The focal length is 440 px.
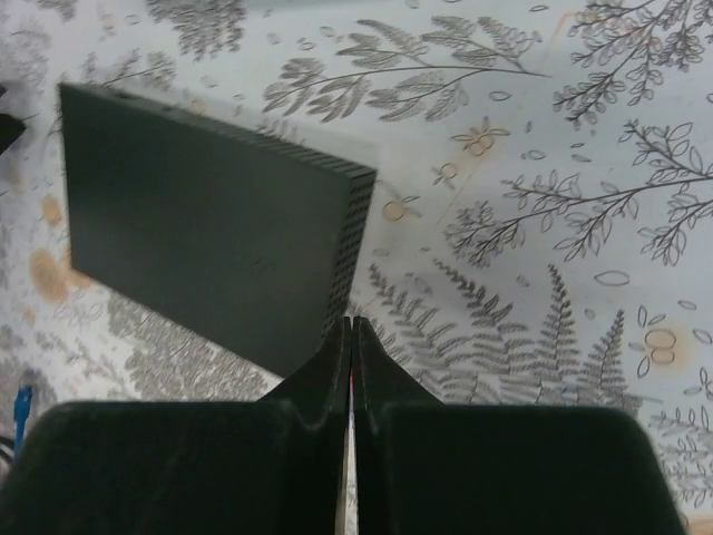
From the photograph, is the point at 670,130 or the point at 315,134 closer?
the point at 670,130

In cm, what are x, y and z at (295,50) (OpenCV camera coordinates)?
(-2.5, -8.9, 17.5)

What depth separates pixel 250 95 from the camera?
0.622 feet

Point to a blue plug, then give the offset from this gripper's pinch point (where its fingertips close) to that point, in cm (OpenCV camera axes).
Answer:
(20,407), offset (-27.7, 9.2, 20.9)

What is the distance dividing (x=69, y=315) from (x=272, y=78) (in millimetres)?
235

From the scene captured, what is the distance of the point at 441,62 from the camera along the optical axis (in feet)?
0.504

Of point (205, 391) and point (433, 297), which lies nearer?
point (433, 297)

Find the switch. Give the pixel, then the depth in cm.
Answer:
(201, 234), 19.2 cm

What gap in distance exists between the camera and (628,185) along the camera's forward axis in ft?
0.463

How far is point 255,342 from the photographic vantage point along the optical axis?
19.9 centimetres

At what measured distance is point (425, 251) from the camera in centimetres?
17.8

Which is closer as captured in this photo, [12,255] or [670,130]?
[670,130]

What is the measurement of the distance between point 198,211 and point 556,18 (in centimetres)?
15.1

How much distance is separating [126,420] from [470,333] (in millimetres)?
161

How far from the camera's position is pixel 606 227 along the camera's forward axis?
14.8 cm

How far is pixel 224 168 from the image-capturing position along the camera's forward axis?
0.578ft

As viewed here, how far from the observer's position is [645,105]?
0.436ft

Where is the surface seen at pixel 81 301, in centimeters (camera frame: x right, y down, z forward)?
(-18.6, 1.9, 29.3)

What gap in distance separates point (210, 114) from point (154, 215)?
0.176 ft
